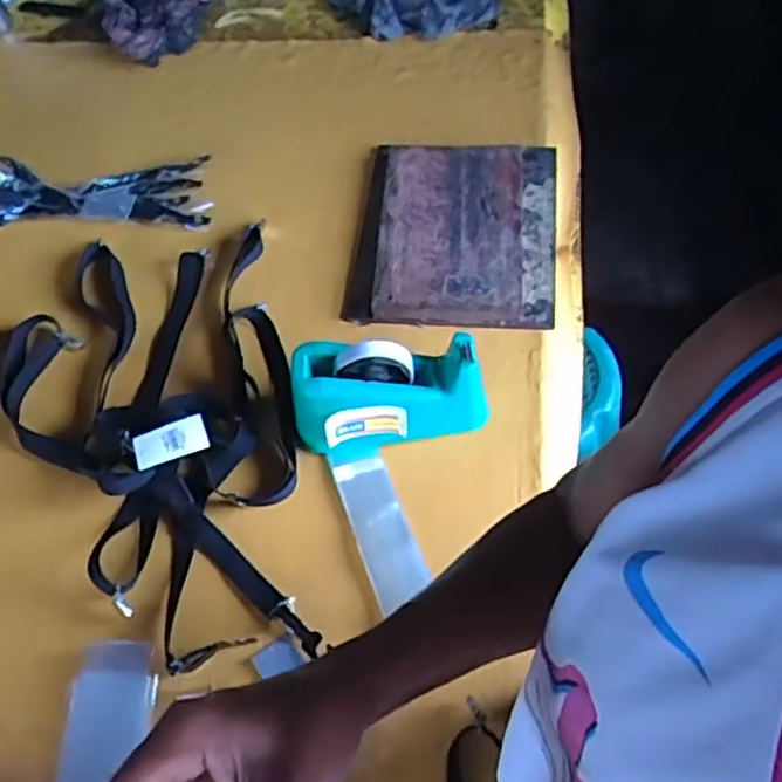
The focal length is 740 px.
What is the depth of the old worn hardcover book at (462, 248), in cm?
93.9
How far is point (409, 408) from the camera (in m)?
0.733
